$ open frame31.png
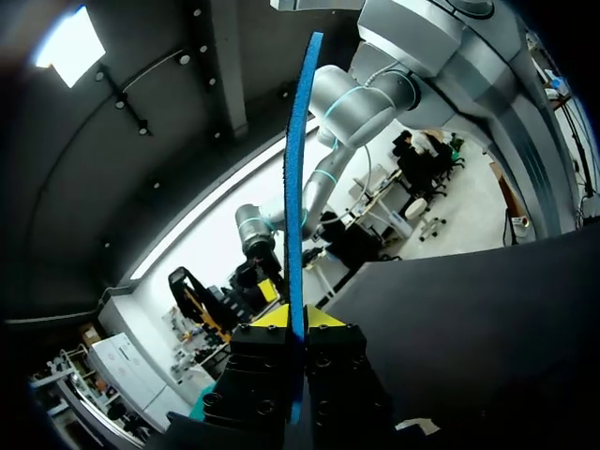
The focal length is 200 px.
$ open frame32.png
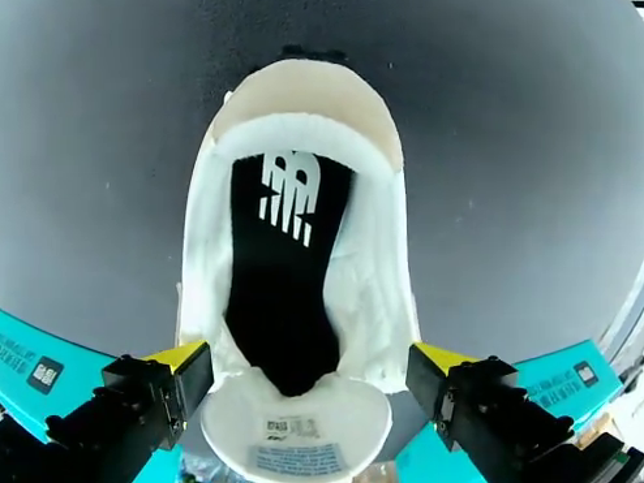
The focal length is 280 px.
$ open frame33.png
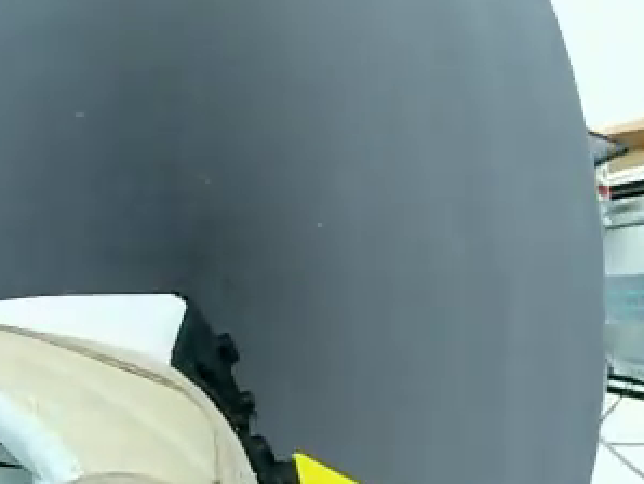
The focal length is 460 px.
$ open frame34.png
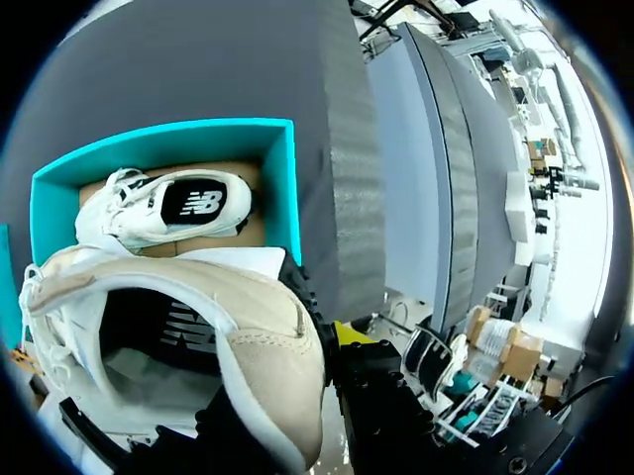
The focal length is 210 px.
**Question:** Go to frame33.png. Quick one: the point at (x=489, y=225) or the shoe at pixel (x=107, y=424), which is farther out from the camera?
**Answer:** The point at (x=489, y=225).

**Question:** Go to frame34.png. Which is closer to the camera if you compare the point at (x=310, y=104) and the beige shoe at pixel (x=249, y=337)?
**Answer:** The beige shoe at pixel (x=249, y=337), I think.

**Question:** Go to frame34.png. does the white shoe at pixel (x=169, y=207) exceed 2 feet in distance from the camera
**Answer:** no

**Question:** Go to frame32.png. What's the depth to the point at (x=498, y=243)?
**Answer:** Close to 0.7 feet.

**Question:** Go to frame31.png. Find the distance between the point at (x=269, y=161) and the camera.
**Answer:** I'd say 11.5 feet.

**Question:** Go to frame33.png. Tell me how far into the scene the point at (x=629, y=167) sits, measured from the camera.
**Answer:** Its depth is about 3.8 feet.

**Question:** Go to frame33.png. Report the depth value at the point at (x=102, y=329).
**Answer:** 0.3 feet, roughly.

